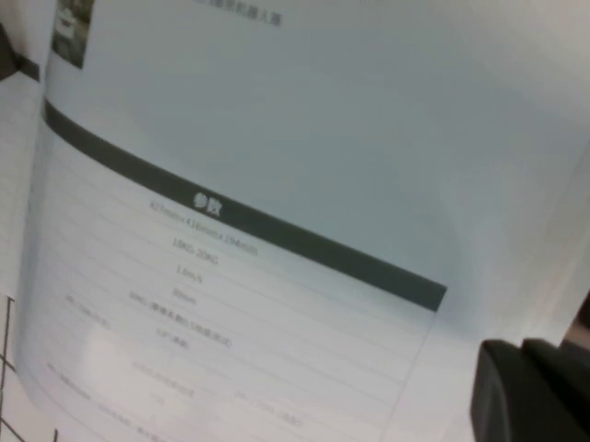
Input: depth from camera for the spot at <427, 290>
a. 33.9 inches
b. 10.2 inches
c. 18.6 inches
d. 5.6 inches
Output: d.
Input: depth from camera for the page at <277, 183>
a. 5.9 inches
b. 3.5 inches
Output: a.
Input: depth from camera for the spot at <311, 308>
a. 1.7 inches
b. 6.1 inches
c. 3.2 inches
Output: b.
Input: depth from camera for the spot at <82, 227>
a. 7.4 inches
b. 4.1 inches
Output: a.
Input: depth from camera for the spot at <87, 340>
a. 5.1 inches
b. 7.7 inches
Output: b.
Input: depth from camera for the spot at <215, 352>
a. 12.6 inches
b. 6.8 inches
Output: b.
